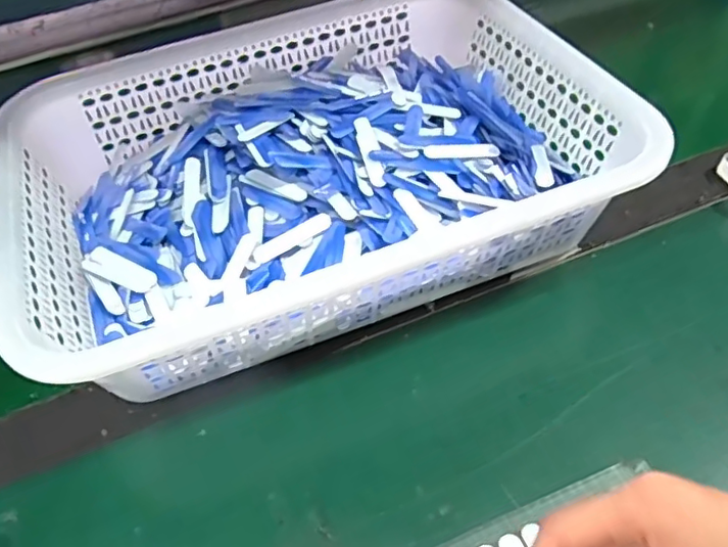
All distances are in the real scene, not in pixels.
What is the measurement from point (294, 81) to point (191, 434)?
0.872 feet

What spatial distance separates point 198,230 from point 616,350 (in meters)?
0.26

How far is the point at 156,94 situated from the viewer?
1.431 ft

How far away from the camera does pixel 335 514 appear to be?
284 millimetres

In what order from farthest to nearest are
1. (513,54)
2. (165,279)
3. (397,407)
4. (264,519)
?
1. (513,54)
2. (165,279)
3. (397,407)
4. (264,519)

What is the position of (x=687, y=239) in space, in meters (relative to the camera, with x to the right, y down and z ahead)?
(0.203, -0.020, 0.387)

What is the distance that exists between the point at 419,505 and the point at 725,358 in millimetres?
190

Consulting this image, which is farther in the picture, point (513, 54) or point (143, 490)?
point (513, 54)

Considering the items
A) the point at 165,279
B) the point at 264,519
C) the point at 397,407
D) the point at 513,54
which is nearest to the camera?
the point at 264,519

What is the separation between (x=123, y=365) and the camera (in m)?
0.28

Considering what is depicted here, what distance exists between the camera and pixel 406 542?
0.27 metres

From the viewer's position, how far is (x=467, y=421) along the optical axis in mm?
314

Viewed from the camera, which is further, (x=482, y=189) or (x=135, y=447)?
(x=482, y=189)

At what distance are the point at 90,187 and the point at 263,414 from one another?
22.6 cm

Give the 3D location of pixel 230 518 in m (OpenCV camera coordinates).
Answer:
(-0.067, 0.123, 0.287)

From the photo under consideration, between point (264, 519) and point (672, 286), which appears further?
point (672, 286)

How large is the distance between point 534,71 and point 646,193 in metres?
0.11

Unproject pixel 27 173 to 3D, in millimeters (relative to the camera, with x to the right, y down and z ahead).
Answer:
(-211, -62, 370)

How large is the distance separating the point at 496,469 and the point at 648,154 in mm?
183

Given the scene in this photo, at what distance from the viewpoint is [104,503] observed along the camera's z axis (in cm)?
29.4

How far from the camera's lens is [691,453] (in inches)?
11.68

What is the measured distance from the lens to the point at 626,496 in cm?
19.9

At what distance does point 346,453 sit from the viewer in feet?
1.00
